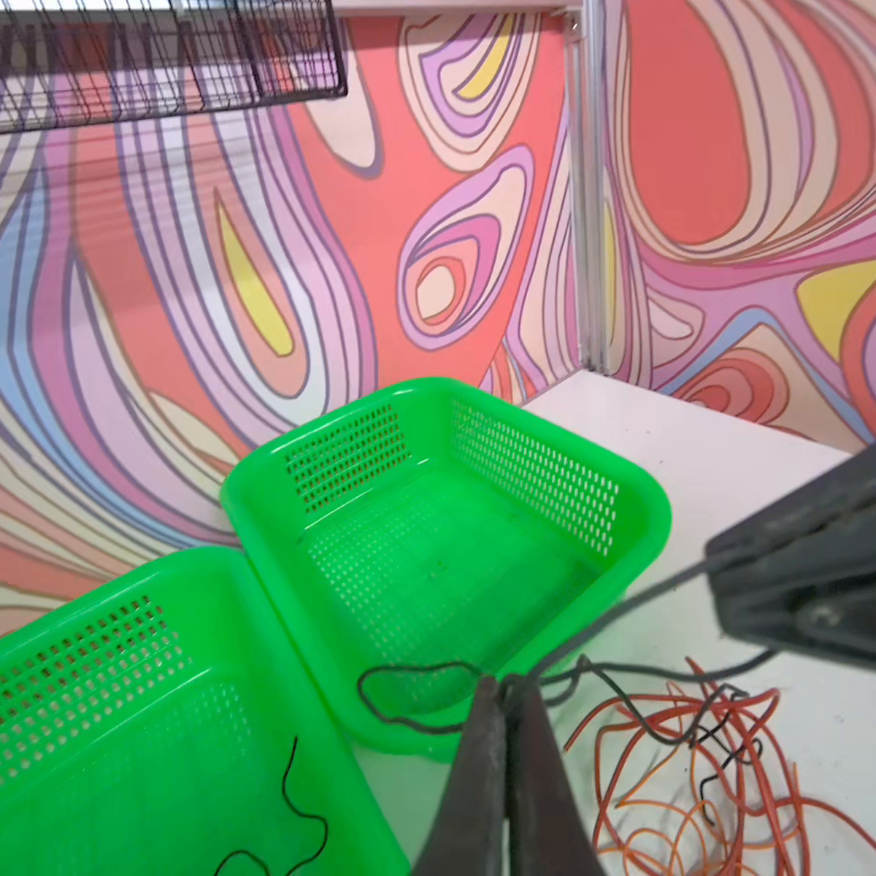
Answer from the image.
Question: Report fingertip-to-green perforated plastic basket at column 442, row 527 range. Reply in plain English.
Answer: It measures 0.423 m.

